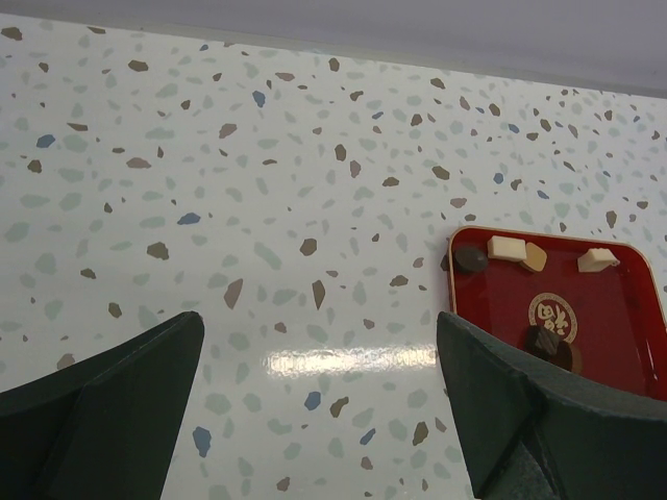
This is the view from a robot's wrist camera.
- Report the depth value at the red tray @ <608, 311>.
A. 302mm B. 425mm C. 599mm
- B
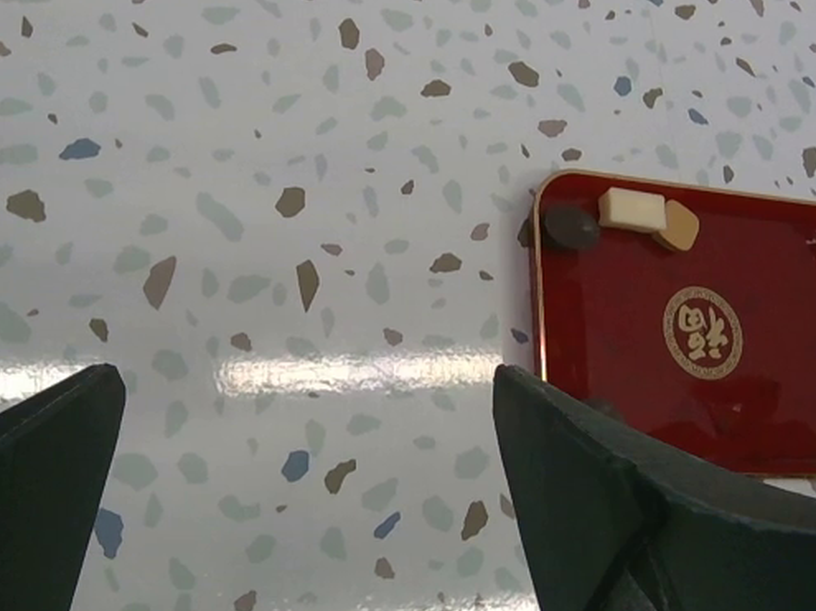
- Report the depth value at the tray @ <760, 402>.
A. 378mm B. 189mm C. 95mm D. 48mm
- A
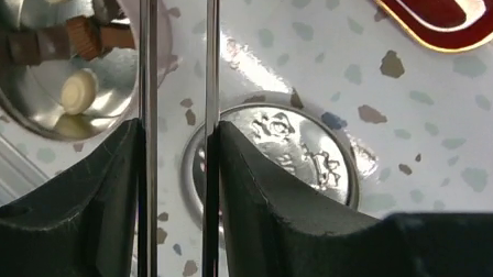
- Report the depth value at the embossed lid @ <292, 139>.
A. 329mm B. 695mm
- A
